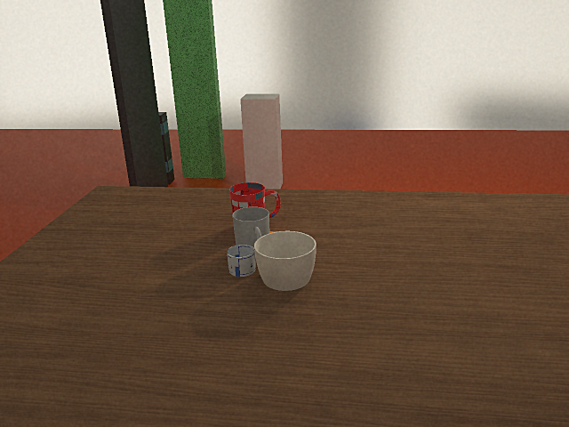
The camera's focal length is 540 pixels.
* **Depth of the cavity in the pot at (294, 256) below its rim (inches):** 2.5
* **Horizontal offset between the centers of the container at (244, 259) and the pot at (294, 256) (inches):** 3.7
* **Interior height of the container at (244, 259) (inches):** 1.5
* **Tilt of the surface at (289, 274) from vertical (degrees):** 9
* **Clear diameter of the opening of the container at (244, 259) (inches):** 2.0
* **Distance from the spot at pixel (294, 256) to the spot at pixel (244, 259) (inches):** 4.1
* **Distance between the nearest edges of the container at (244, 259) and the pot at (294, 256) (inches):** 0.5
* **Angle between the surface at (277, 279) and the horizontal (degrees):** 77
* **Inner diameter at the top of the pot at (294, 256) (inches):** 4.3
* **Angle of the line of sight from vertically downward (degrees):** 67
